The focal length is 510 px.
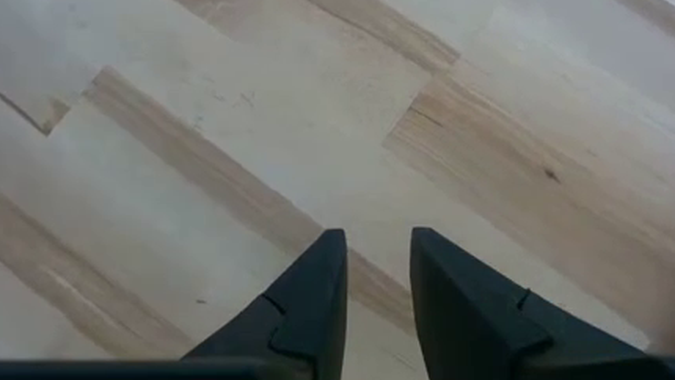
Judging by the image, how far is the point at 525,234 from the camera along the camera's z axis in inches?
8.69

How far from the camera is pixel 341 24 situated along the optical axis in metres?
0.237

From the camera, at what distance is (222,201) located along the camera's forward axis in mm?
230

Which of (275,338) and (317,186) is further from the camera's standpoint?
(317,186)

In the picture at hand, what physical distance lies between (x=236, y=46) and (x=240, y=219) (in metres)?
0.081

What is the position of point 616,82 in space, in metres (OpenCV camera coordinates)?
(0.126, -0.049, 0.227)

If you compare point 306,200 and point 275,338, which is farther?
point 306,200

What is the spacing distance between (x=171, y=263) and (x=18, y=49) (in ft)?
0.430

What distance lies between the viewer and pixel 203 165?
0.763 feet

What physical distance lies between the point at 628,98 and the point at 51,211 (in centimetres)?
26.7

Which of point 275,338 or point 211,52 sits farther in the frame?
point 211,52

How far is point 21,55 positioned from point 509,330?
0.264 metres

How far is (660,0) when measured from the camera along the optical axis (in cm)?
23.0

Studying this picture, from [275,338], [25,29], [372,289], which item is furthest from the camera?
[25,29]

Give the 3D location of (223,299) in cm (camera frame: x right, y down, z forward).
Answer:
(-4.9, 4.7, 22.4)

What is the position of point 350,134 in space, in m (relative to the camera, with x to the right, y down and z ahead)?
(0.006, -0.025, 0.231)

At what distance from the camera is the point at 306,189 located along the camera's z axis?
0.229 m

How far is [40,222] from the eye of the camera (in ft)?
0.765

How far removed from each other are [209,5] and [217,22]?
0.033ft

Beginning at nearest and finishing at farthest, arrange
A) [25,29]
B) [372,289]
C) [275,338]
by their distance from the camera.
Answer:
1. [275,338]
2. [372,289]
3. [25,29]

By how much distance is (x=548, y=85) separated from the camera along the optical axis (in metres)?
0.228

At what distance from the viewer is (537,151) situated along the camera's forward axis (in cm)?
22.5

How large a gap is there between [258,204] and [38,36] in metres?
0.138
